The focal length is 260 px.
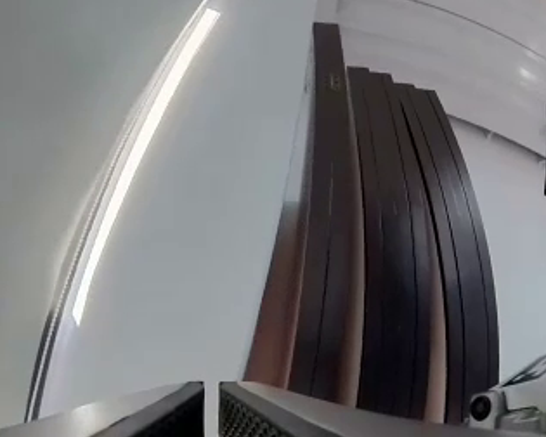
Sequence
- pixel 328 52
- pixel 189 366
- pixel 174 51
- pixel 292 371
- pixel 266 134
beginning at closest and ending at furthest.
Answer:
pixel 189 366
pixel 292 371
pixel 266 134
pixel 174 51
pixel 328 52

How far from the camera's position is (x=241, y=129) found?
0.376 meters

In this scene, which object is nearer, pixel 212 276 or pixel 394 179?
pixel 212 276

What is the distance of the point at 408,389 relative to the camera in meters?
0.388

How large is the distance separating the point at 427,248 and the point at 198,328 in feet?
1.484

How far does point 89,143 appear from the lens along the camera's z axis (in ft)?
1.023

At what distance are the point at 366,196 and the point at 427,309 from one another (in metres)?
0.240

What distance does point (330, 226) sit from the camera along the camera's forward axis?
38.0 centimetres

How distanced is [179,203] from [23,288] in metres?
0.230

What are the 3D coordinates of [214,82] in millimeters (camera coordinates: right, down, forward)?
(-90, -232, 417)

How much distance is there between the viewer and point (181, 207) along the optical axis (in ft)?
1.063

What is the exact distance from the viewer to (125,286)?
0.916 feet

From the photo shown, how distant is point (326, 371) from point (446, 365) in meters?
0.285

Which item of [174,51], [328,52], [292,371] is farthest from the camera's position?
[328,52]

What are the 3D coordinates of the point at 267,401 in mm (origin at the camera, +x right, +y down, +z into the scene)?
(1, 63, 78)

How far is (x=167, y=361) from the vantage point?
0.813ft

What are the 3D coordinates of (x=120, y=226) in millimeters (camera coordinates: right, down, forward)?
(-202, 6, 310)

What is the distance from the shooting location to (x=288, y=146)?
0.365 metres

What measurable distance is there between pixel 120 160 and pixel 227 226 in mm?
204

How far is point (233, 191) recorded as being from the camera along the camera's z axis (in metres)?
0.335

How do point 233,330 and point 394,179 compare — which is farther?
point 394,179

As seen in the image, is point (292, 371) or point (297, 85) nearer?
point (292, 371)

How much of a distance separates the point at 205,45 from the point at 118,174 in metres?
0.313
